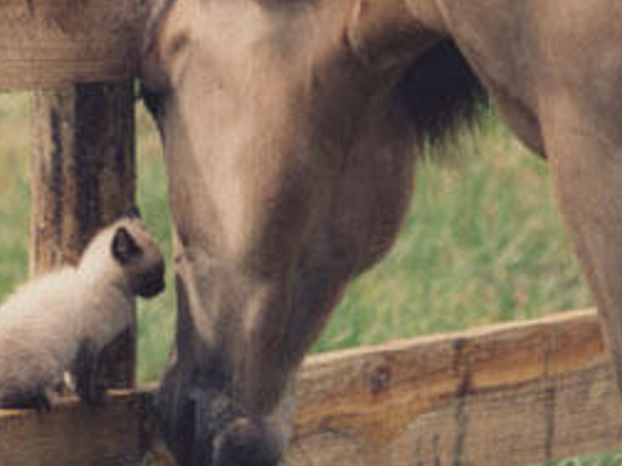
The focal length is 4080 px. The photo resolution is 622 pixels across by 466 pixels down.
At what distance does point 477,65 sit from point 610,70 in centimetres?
46

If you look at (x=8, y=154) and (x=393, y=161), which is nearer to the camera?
(x=393, y=161)

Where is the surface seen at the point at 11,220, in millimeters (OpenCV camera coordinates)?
(-898, -37, 12236)

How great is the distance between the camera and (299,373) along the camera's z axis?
21.7ft

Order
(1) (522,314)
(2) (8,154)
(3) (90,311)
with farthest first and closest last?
1. (2) (8,154)
2. (1) (522,314)
3. (3) (90,311)

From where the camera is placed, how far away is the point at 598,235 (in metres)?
5.28

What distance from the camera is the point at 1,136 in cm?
1440

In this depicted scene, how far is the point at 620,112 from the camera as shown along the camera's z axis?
5122 millimetres

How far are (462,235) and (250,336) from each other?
5406 mm

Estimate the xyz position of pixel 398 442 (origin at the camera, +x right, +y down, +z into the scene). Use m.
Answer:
(0.15, 0.35, 6.87)

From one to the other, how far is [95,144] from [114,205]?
0.11m

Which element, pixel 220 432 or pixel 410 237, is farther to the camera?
pixel 410 237

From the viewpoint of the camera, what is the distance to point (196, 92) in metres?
6.16

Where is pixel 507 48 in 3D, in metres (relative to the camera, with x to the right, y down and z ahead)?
(0.26, -0.24, 5.34)

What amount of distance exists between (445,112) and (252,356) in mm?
486

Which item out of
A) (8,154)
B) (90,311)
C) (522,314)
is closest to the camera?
(90,311)

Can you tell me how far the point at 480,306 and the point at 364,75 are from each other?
4.60 metres

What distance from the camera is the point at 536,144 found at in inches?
224

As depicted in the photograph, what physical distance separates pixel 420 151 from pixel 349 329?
3.16 m

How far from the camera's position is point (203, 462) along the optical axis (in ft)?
20.7

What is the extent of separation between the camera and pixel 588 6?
5071 millimetres

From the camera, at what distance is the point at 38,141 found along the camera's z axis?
630cm
